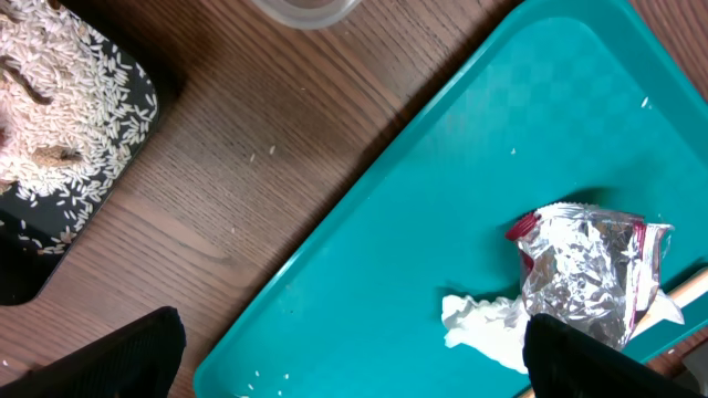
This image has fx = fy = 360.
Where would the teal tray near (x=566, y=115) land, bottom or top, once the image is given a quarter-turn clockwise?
Bottom.
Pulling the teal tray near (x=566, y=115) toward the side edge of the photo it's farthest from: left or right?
Left.
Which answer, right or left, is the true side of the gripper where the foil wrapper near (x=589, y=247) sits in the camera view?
Right.
